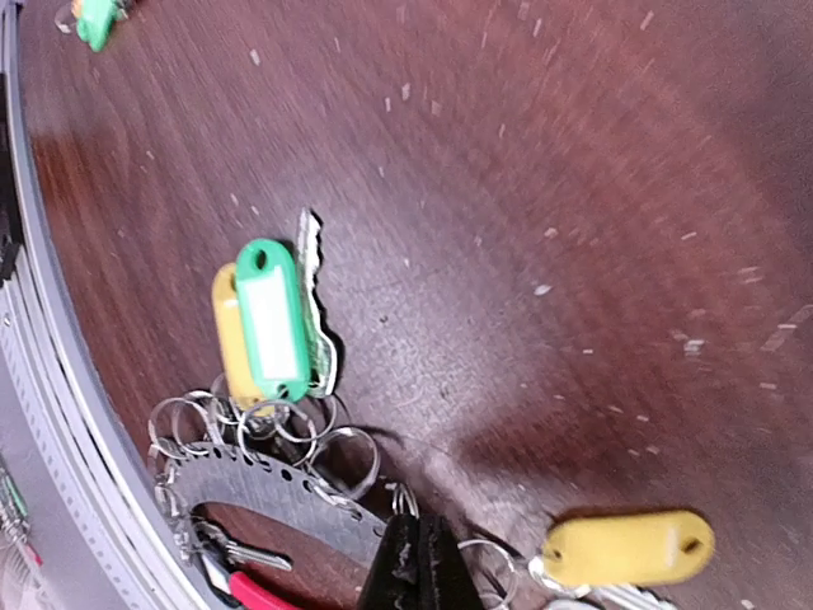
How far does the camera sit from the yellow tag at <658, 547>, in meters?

0.090 m

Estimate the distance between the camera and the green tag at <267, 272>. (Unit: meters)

0.117 m

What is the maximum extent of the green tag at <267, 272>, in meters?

0.047 m

